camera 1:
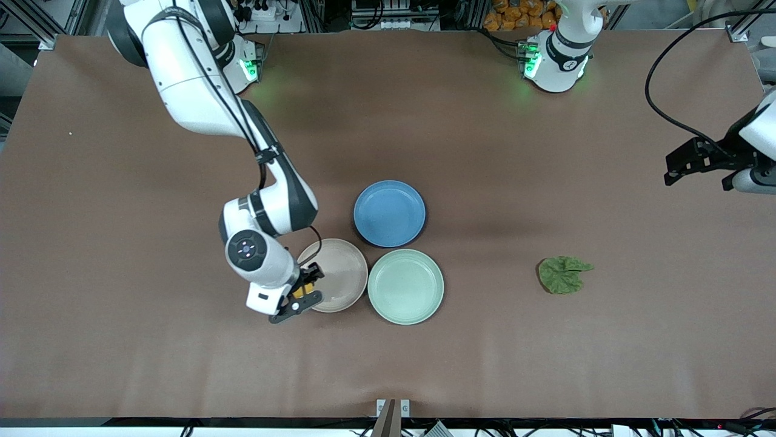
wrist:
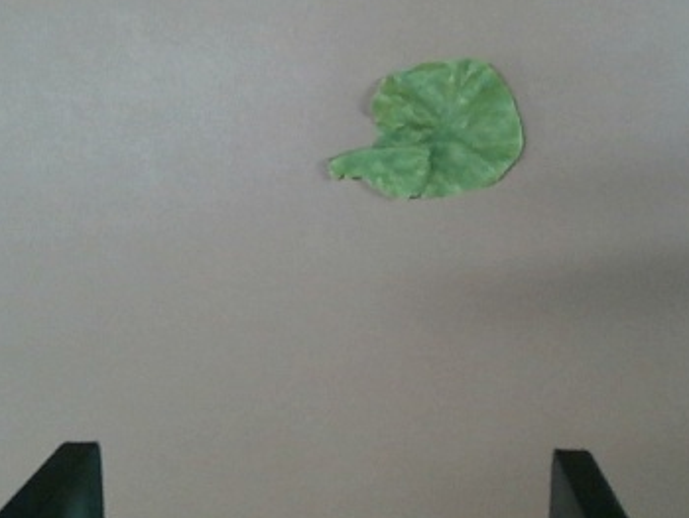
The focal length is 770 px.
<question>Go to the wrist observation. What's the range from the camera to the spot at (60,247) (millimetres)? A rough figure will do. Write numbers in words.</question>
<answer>Six hundred nine millimetres.</answer>
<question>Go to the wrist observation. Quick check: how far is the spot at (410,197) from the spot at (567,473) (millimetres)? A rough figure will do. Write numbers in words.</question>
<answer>Four hundred fifty-six millimetres.</answer>
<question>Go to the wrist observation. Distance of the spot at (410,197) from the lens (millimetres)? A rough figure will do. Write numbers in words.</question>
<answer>Five hundred eighty-five millimetres.</answer>
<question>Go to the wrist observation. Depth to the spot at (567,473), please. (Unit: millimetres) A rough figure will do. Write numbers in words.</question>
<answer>One hundred thirty-eight millimetres.</answer>
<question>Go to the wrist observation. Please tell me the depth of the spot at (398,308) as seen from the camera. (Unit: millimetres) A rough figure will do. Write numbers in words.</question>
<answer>Five hundred ninety-nine millimetres.</answer>
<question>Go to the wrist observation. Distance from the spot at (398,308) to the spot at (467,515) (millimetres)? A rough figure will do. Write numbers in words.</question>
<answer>One hundred seventy-five millimetres.</answer>
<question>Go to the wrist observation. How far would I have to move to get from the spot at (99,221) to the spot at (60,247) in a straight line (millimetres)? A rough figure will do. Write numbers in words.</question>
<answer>Thirty-eight millimetres.</answer>
